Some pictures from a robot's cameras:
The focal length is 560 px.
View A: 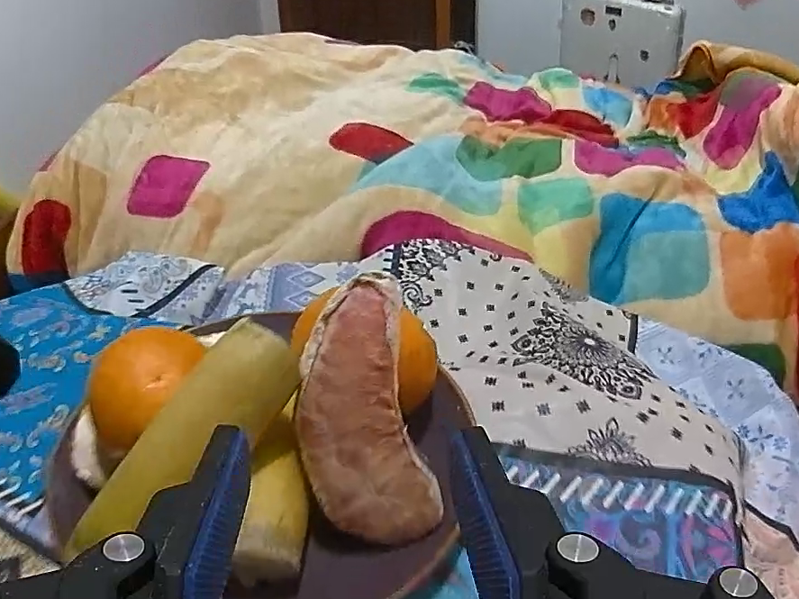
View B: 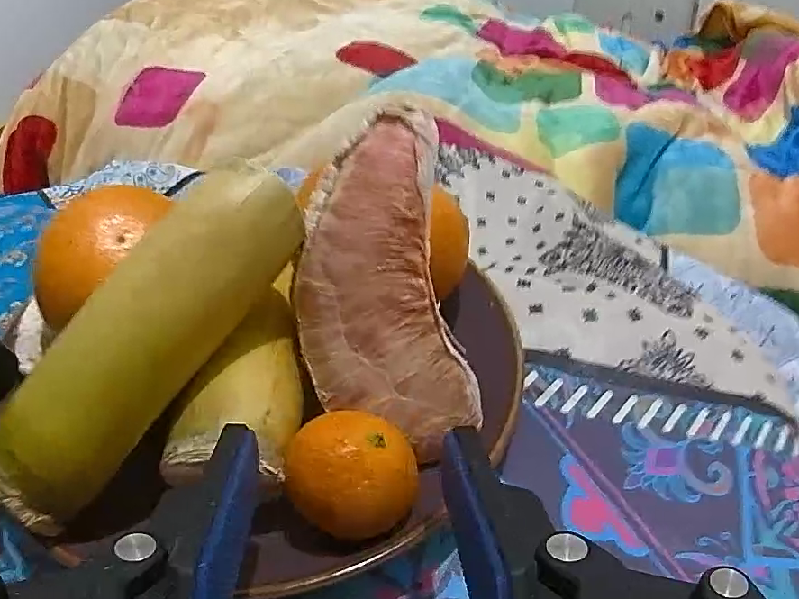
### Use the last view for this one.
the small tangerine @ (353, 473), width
3.3 centimeters.

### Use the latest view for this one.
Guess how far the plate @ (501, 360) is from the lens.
17.8 centimeters.

